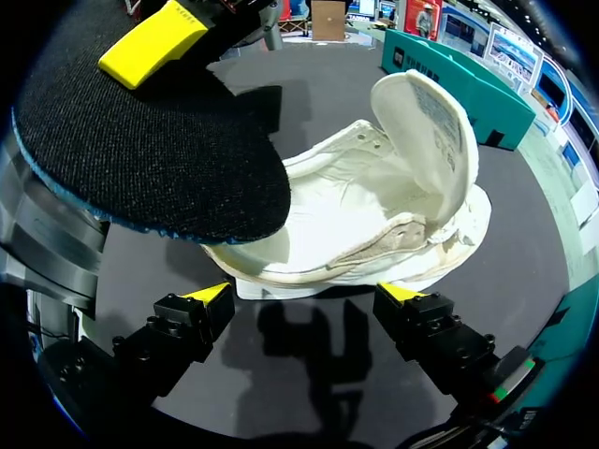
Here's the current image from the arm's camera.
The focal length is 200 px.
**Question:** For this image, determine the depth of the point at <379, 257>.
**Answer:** About 3.9 in from the camera.

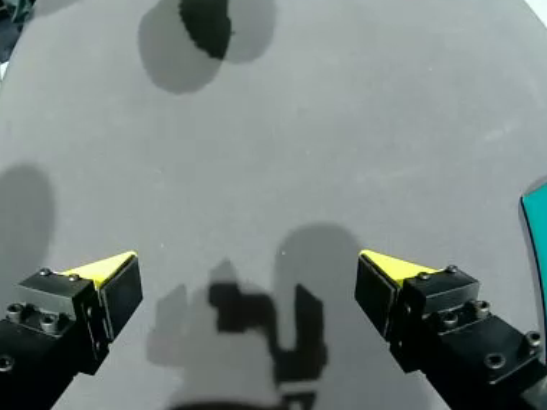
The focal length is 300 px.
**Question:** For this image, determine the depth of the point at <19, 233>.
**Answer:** About 9.3 in from the camera.

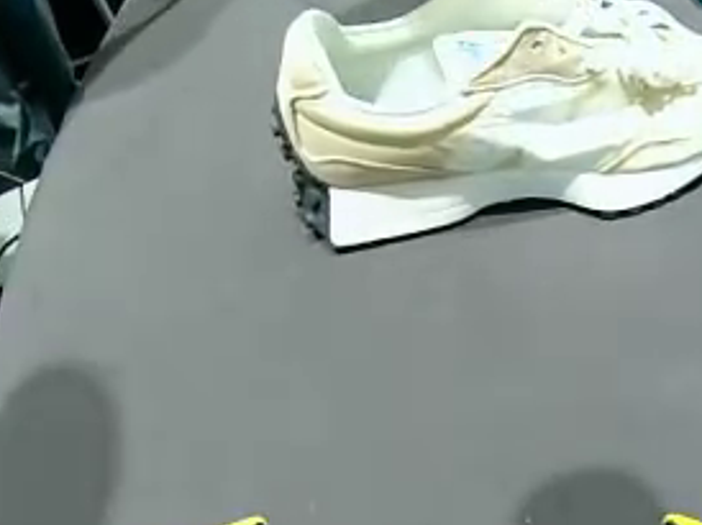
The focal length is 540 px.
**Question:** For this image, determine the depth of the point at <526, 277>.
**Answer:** About 10.7 in from the camera.

